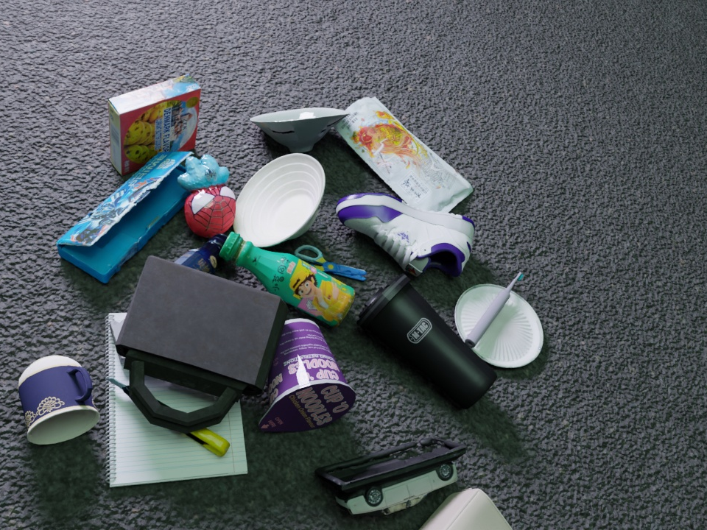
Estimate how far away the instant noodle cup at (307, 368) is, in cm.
94.1
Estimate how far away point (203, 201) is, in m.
1.038
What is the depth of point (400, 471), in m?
0.869
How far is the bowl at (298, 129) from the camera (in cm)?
121.0
